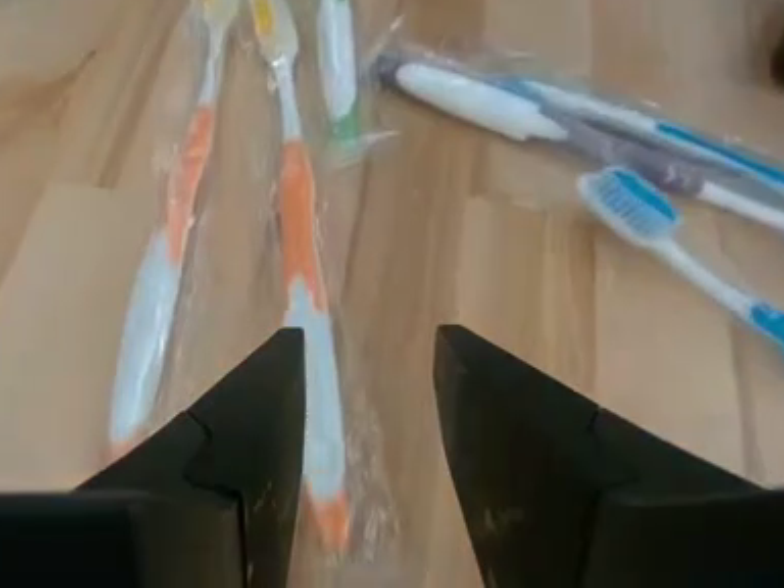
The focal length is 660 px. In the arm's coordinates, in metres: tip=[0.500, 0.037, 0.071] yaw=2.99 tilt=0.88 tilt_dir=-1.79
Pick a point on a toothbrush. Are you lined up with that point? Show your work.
Toothbrush: pixel (274, 23)
Going straight down, the gripper lands at: (329, 449)
Gap right in the picture ≈ -0.021 m
Gap up in the picture ≈ 0.155 m
Picture right, in the arm's axes = (cos(yaw), sin(yaw)) = (cos(2.99), sin(2.99)) = (-0.989, 0.151)
Picture up, in the arm's axes = (-sin(yaw), cos(yaw)) = (-0.151, -0.989)
Move = gap right × picture right + gap up × picture up = -0.021 × (-0.989, 0.151) + 0.155 × (-0.151, -0.989) = (-0.003, -0.156) m
New position = tip + move = (0.500, 0.037) + (-0.003, -0.156) = (0.497, -0.119) m
Distance to move = √((-0.003)² + (-0.156)²) = 0.156 m
Lined up (within 0.02 m)? 0.156 ≥ 0.02, so no
